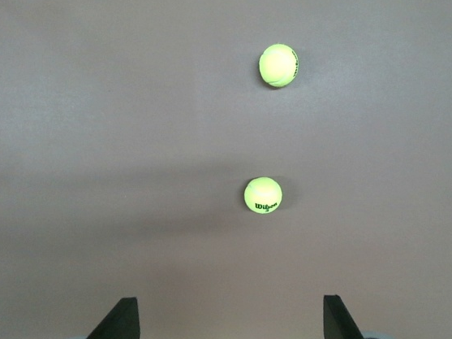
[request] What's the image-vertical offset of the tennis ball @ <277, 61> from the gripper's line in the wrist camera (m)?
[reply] up: 0.221
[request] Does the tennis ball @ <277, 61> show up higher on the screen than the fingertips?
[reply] Yes
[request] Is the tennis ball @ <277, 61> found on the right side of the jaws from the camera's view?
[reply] Yes
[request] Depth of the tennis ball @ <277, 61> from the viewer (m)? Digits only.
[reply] 0.507
